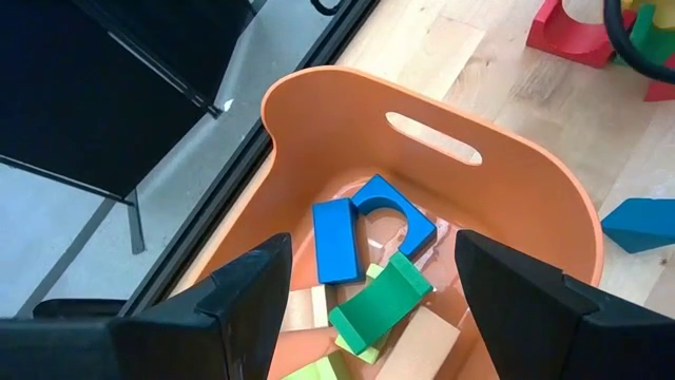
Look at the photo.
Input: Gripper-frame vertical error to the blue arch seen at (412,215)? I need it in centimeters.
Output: down by 4.2 centimeters
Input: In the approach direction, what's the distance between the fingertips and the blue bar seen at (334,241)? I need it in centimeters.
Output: 12.8 centimeters
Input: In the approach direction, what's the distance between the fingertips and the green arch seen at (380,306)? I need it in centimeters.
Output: 8.2 centimeters
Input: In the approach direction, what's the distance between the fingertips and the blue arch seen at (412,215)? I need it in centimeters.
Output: 12.4 centimeters
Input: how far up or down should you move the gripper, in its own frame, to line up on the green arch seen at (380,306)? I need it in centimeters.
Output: down by 8.5 centimeters
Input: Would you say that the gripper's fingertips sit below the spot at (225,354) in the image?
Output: no
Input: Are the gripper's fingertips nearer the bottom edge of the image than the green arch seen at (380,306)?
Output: no
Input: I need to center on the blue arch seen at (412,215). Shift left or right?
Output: right
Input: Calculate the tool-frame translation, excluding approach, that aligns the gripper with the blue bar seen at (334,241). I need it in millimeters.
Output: left by 15 millimeters, down by 64 millimeters
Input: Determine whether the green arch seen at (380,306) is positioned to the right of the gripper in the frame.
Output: yes
